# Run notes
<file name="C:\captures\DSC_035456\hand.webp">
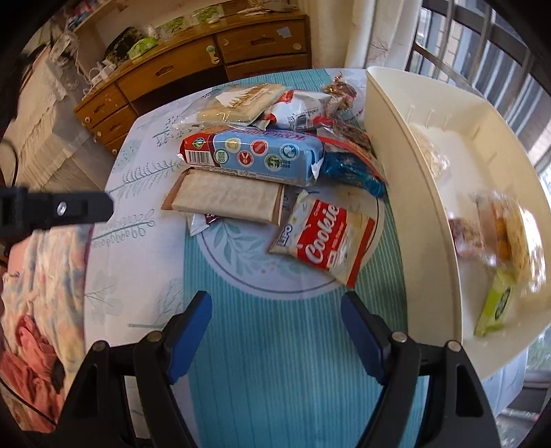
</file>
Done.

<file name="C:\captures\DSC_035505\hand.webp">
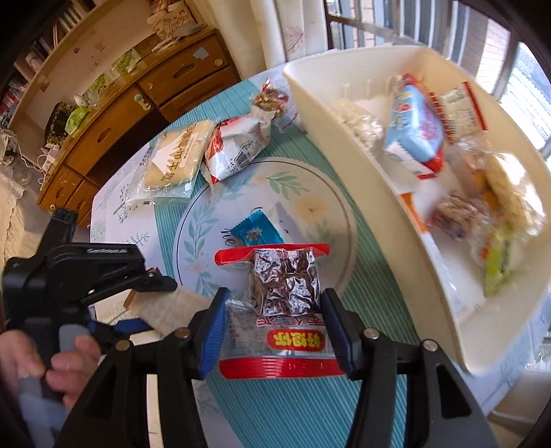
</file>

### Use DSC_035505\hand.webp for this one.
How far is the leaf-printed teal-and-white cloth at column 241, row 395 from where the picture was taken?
It's about 16.5 cm away.

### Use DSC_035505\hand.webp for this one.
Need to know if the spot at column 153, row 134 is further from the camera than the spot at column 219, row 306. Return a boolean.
true

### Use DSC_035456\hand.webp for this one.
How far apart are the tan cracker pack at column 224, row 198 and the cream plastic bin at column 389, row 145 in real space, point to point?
Straight line: 17.0 cm.

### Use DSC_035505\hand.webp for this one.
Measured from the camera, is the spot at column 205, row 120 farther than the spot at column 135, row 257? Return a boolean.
true

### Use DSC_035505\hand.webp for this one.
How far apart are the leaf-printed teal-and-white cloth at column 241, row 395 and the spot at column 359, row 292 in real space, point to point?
roughly 15.5 cm

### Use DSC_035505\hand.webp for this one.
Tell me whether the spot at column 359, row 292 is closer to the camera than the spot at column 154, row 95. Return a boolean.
true

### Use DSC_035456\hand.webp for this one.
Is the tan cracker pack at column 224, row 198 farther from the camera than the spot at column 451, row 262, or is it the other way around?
The tan cracker pack at column 224, row 198 is farther.

